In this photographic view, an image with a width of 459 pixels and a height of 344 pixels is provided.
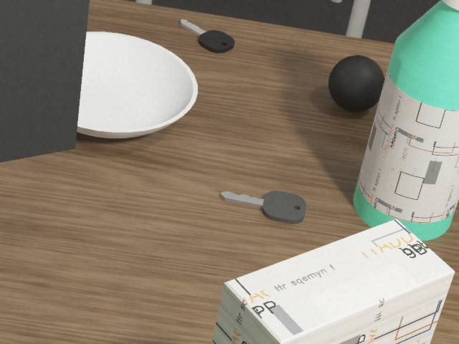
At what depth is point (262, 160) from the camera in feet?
2.73

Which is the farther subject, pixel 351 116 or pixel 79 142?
pixel 351 116

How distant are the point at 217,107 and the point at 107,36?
0.09 meters

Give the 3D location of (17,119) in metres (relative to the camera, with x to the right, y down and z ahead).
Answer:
(-0.104, -0.026, 0.618)

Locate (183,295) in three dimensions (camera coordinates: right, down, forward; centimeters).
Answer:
(-2.6, 7.0, 71.7)

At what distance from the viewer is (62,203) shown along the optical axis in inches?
30.13

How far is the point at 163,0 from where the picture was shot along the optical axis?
2.54 metres

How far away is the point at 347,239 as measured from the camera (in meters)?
0.51

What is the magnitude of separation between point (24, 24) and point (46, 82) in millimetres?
38

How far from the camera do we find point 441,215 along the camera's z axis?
2.563ft

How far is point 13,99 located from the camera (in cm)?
60.9

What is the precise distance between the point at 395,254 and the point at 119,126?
355 mm

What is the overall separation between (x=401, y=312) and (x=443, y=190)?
0.903ft

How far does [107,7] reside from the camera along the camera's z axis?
0.96 meters

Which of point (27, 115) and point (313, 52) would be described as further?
point (313, 52)

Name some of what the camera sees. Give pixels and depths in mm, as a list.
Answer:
- ball [356,83]: 867 mm
- key [273,205]: 790 mm

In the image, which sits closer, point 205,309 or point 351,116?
point 205,309

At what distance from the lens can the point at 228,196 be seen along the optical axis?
791 millimetres
